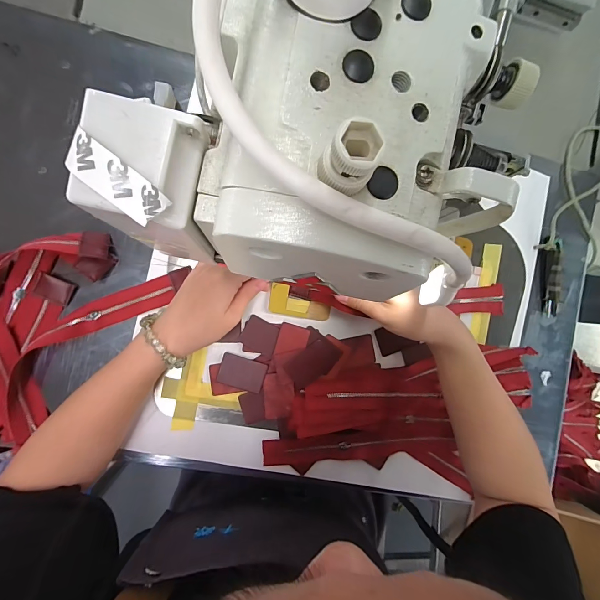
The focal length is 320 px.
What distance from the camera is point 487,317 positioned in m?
0.41

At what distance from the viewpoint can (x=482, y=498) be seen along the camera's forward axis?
0.35m

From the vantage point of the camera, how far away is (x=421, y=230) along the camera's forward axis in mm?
119

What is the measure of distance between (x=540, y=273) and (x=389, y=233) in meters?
0.42

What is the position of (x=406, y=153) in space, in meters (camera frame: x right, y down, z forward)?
(0.041, -0.057, 0.126)

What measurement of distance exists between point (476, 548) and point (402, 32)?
98.6 cm

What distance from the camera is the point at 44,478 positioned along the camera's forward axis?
28.7cm

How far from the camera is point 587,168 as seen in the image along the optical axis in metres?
0.45

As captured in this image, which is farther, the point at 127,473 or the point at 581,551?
the point at 127,473

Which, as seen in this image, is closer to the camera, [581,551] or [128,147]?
[128,147]

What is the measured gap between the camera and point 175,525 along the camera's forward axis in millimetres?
305

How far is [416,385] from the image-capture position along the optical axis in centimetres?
39.2

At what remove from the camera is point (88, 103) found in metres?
0.12

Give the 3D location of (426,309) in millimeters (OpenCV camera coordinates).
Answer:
(120, 9, 308)

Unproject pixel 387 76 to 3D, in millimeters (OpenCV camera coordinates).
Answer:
(34, -87, 126)

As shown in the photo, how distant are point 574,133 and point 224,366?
1.848 feet

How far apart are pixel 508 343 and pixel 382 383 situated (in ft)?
0.59

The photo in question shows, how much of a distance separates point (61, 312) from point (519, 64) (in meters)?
0.43

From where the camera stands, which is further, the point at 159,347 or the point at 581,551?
the point at 581,551

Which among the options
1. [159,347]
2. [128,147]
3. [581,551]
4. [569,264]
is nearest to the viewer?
[128,147]

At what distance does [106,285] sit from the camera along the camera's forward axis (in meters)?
0.37

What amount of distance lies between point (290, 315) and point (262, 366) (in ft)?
0.22

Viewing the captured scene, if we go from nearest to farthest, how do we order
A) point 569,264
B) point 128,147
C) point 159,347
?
point 128,147 < point 159,347 < point 569,264
